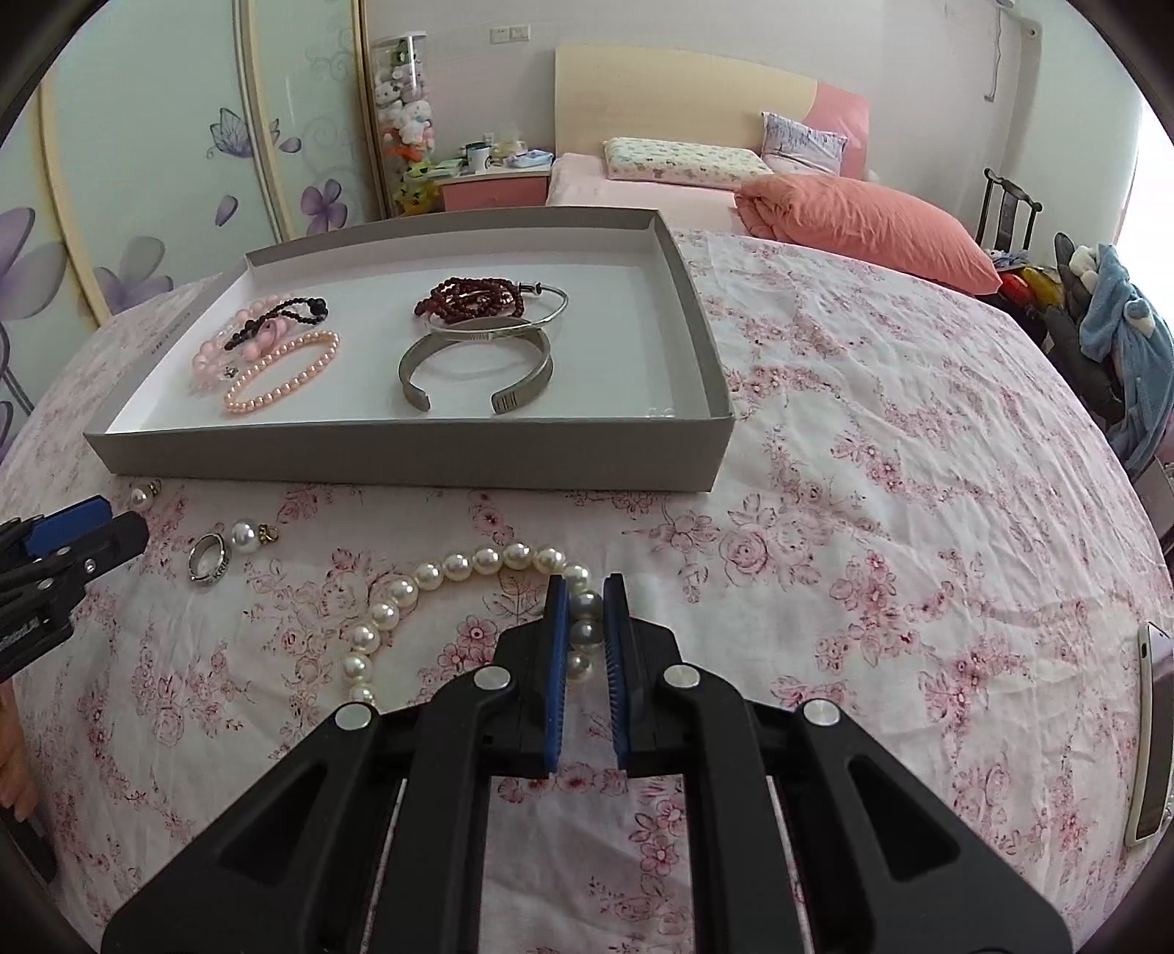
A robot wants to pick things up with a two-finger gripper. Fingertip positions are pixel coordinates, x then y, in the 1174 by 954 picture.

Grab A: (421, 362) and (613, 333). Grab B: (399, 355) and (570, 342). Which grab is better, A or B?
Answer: B

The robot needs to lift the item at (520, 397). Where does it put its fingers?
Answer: [[386, 381], [577, 336]]

